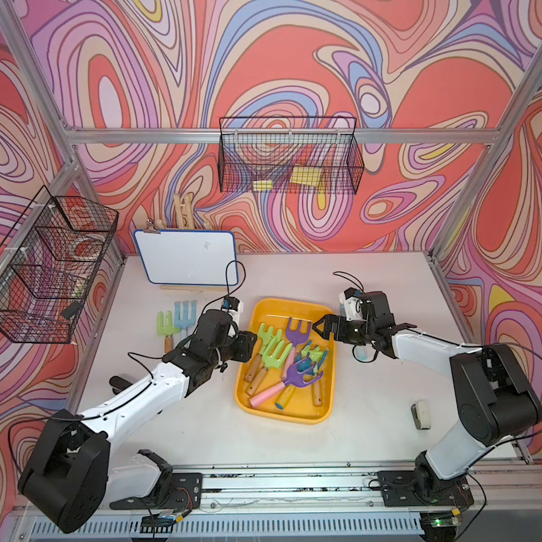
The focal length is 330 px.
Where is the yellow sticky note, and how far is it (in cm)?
(306, 175), 91.2 cm
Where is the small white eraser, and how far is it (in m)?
(421, 412), 0.827 m
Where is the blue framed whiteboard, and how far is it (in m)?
(210, 252), 0.988 m
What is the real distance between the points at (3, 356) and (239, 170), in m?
0.770
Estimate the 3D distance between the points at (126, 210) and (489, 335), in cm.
121.1
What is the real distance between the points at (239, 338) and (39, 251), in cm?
51.6
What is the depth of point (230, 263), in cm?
67.2
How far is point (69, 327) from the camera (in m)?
0.652
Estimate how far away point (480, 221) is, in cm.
103.4
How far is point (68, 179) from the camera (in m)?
0.894
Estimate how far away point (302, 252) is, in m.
1.263
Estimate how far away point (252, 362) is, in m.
0.933
